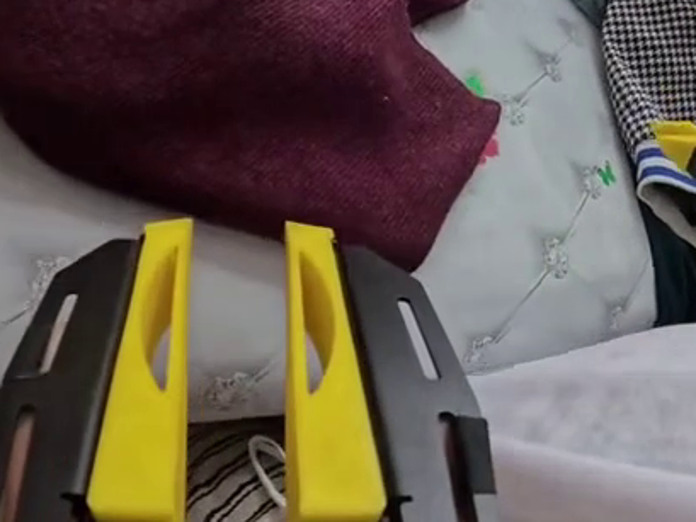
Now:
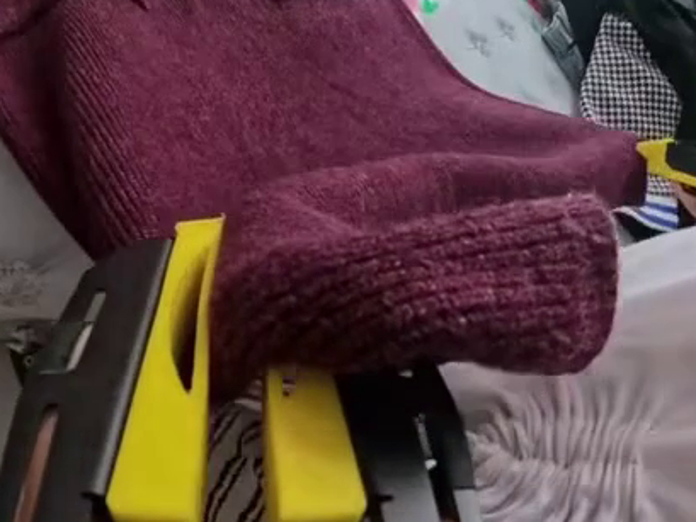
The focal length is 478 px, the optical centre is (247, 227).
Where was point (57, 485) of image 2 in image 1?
on the gripper
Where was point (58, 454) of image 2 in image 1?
on the gripper
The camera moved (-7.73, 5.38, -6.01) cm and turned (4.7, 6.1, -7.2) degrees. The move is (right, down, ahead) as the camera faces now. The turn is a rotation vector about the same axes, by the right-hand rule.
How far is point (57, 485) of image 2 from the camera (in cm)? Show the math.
Match in image 1: it moves with the camera, so can't triangulate
Depth ≈ 6.2 cm
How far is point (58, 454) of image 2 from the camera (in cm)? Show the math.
Match in image 1: it moves with the camera, so can't triangulate
Depth ≈ 6.6 cm
